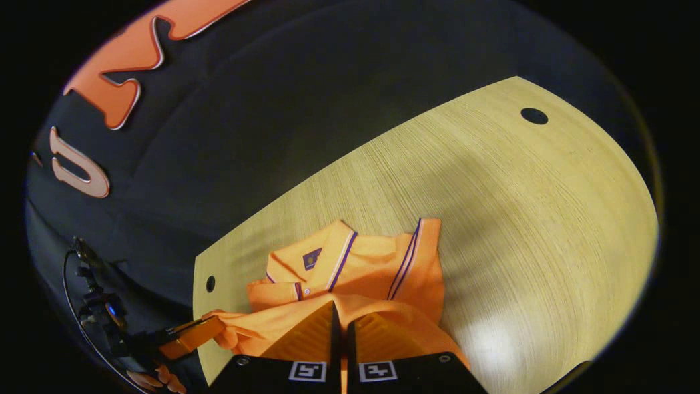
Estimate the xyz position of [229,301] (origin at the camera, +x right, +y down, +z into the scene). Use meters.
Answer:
(-0.250, 0.244, 0.347)

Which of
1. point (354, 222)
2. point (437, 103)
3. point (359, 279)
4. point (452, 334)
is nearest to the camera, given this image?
point (452, 334)

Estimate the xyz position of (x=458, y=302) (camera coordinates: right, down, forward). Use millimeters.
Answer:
(120, 125, 185)

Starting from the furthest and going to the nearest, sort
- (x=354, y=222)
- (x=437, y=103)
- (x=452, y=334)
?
(x=437, y=103), (x=354, y=222), (x=452, y=334)

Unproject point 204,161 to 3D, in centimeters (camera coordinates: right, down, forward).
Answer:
(-26.4, -8.0, 32.5)

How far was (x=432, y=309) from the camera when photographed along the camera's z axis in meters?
0.188

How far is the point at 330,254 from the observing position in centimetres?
28.6

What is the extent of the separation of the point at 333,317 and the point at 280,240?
287mm

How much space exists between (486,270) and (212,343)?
556 mm

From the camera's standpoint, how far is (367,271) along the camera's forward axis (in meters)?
0.255

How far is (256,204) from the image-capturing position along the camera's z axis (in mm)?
459

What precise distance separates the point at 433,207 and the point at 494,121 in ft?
0.703

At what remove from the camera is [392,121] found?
0.380 metres

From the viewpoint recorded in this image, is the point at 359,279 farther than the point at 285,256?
No

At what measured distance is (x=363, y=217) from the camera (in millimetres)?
313

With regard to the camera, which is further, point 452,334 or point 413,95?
point 413,95

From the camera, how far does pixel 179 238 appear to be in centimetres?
46.7

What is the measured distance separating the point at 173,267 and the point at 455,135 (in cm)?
90.5

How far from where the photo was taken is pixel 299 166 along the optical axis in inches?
16.12

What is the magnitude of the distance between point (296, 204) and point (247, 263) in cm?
17.4

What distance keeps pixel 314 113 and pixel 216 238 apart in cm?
46.7

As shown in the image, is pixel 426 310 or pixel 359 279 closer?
pixel 426 310

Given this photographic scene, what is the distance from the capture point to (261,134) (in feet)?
1.069
